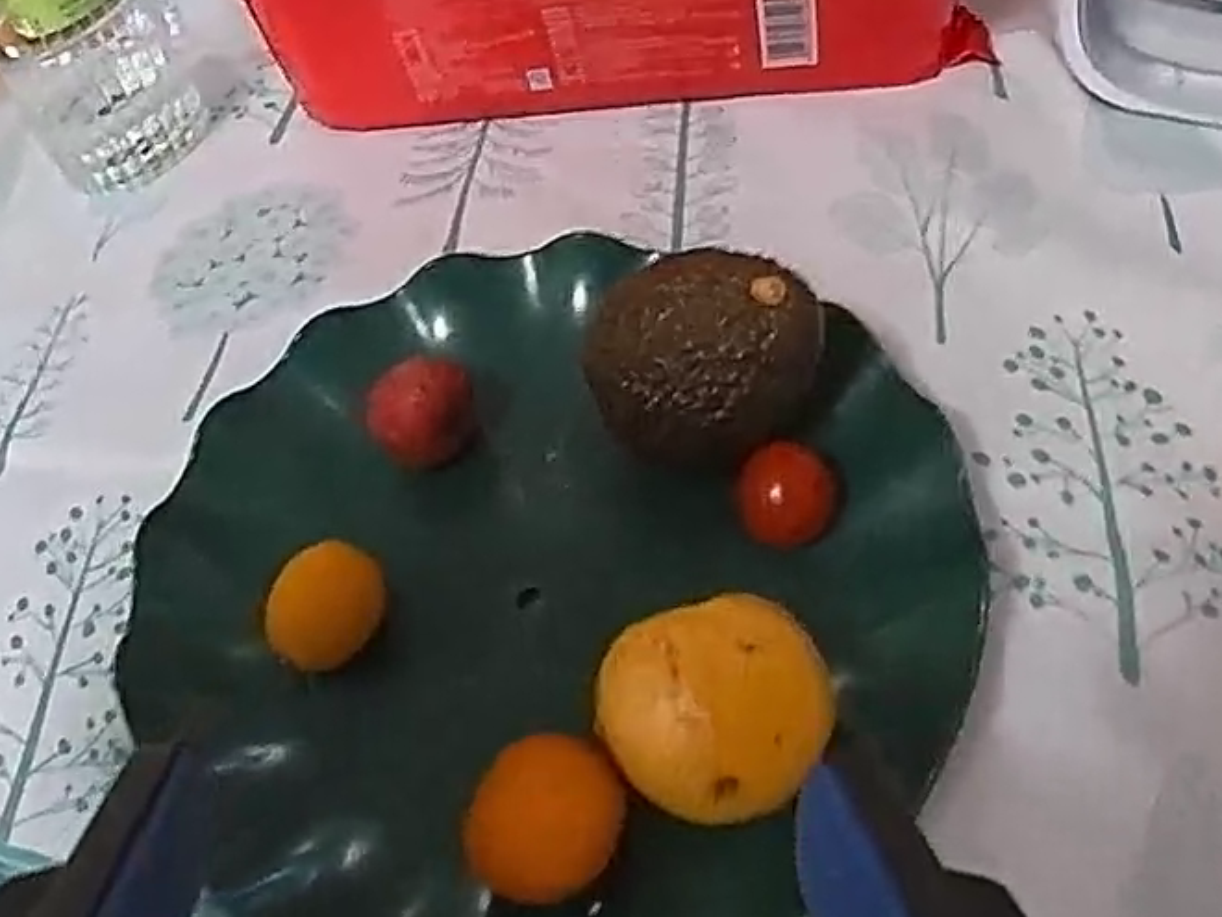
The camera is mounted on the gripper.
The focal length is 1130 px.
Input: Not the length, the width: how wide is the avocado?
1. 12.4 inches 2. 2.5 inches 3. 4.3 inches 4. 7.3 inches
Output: 2
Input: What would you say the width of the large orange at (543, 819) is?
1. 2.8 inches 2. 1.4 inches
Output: 2
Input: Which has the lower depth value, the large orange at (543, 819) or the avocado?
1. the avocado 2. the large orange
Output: 2
